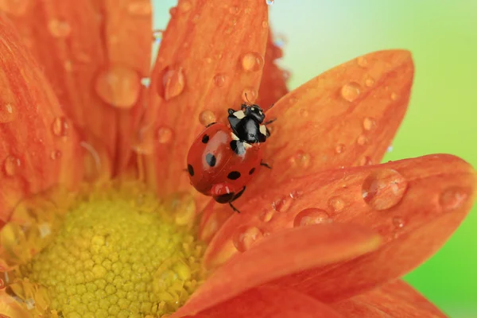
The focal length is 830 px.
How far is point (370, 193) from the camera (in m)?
0.051
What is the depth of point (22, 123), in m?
0.057
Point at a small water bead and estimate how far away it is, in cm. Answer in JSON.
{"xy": [118, 86], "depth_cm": 6.5}
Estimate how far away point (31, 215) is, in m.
0.059
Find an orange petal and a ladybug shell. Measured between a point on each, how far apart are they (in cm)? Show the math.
Orange petal: at (366, 205), depth ~ 5.1 cm
Ladybug shell: at (221, 160), depth ~ 5.5 cm
Difference across the image ~ 0.9 cm
Depth difference = 5.5 - 5.1 = 0.4 cm
Total distance = sqrt(difference across the image**2 + depth difference**2) = sqrt(0.9**2 + 0.4**2) = 1.0 cm
